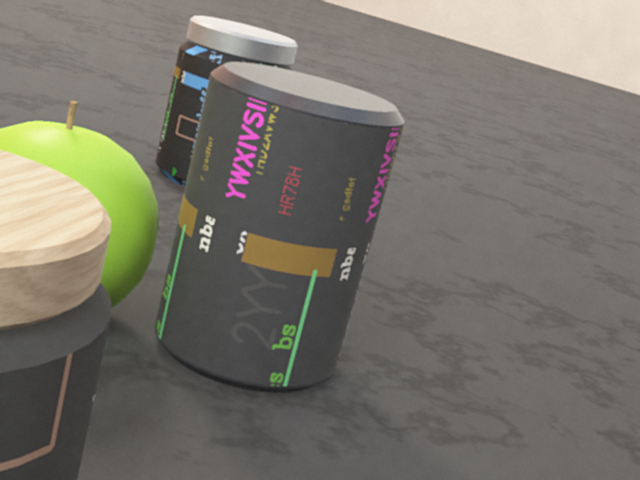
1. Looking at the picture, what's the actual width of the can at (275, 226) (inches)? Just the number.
2.8
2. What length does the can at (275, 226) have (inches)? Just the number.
4.8
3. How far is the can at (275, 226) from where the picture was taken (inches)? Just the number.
13.5
